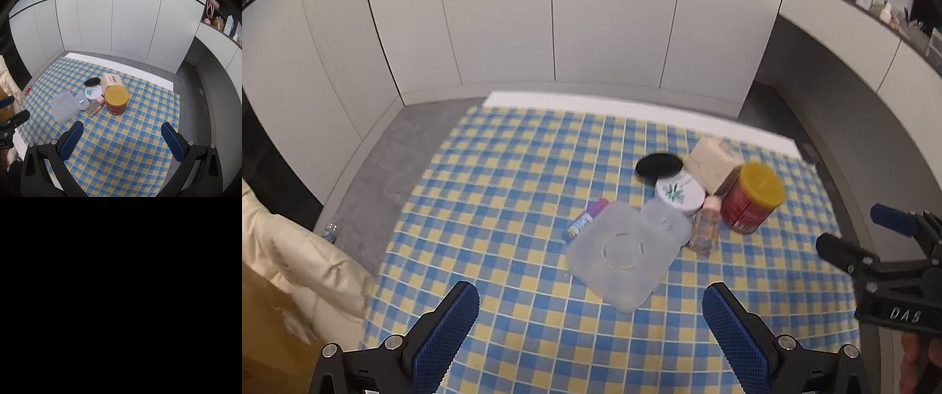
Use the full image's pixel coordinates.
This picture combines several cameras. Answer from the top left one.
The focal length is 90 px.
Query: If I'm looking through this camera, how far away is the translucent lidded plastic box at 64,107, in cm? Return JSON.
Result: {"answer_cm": 22.1}
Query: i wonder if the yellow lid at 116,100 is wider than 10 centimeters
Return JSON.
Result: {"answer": false}
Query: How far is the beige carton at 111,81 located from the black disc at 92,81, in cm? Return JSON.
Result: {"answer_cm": 7.8}
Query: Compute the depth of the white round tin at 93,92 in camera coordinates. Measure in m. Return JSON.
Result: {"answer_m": 0.266}
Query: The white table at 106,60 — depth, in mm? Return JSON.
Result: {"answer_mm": 383}
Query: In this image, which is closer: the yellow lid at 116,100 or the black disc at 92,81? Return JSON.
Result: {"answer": "yellow lid"}
